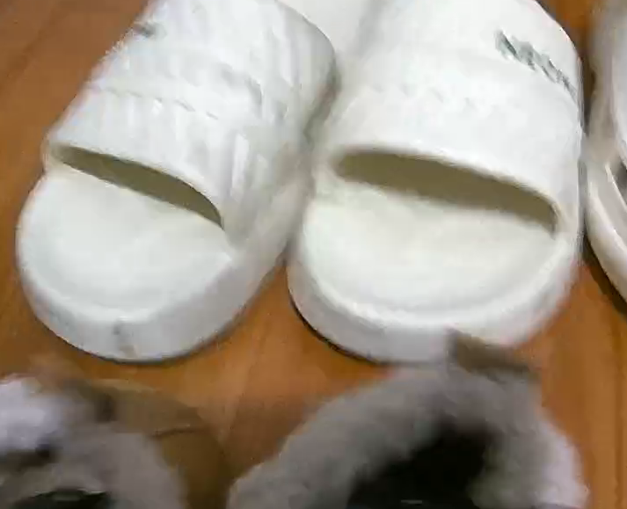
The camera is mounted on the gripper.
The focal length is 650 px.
- Would you say the surface at 355,251 lies more than 0.2 m from where the camera is?
A. Yes
B. No
- A. Yes
- Would you say the surface at 228,333 lies more than 0.6 m from where the camera is?
A. Yes
B. No
- B. No
- Would you say the surface at 405,225 lies more than 0.12 m from where the camera is?
A. No
B. Yes
- B. Yes
- Would you say the surface at 131,332 lies more than 0.1 m from where the camera is?
A. Yes
B. No
- A. Yes
- Would you say the surface at 248,418 lies more than 0.2 m from where the camera is?
A. No
B. Yes
- B. Yes
- Would you say the surface at 380,243 lies more than 0.2 m from where the camera is?
A. Yes
B. No
- A. Yes
